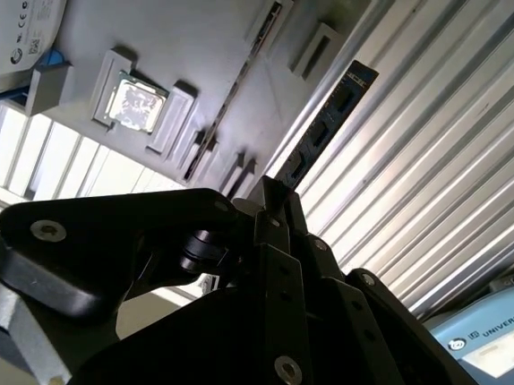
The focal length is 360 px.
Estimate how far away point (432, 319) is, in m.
0.36
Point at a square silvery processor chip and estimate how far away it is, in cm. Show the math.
Position in the image: (136, 103)
Opposite edges: (112, 94), (159, 115)
Size in the image = sqrt((159 - 112)^2 + (115 - 94)^2) = 51 px
Actual size ≈ 3.5 cm
Depth = focal length * actual size / size in the image = 360 * 3.5 / 51 = 24.7 cm
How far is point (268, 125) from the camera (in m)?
0.27
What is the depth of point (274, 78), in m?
0.25
